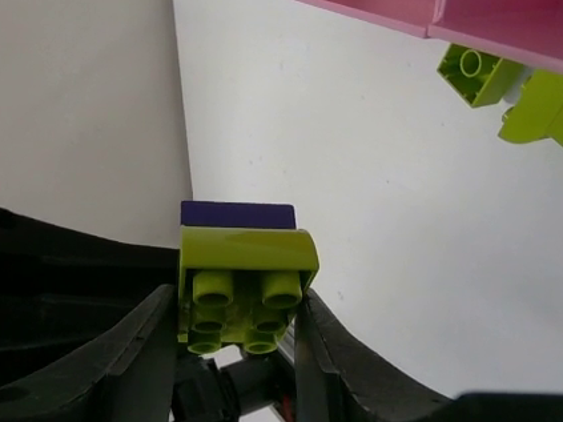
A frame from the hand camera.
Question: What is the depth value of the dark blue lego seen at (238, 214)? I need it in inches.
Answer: 5.5 inches

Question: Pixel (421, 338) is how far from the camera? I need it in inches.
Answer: 15.0 inches

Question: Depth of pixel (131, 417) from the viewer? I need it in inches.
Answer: 3.4 inches

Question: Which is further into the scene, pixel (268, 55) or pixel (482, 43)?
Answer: Pixel (268, 55)

